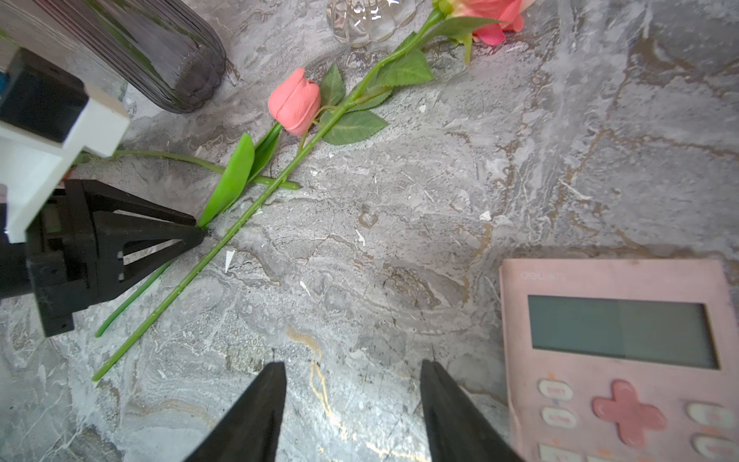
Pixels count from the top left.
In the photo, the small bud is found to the left of the gripper.
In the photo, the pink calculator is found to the right of the gripper.
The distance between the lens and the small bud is 20.4 cm.
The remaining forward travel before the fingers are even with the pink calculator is 1.4 cm.
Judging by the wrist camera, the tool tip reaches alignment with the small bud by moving up.
